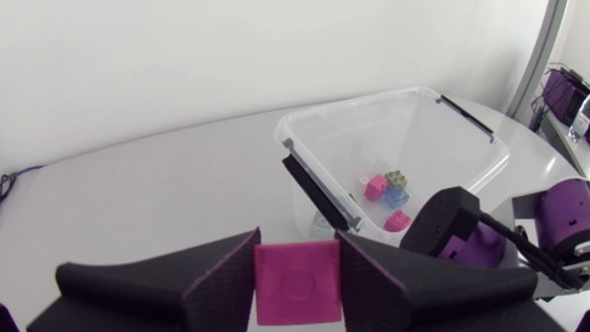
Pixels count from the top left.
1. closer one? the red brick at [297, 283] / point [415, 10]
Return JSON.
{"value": "red brick at [297, 283]"}
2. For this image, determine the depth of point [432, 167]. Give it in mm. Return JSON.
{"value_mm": 432}
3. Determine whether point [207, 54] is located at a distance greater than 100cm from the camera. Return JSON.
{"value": false}
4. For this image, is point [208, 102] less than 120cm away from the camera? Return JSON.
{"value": true}
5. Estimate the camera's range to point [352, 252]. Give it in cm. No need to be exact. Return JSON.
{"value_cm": 8}
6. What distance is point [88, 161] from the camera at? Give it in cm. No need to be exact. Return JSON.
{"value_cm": 48}
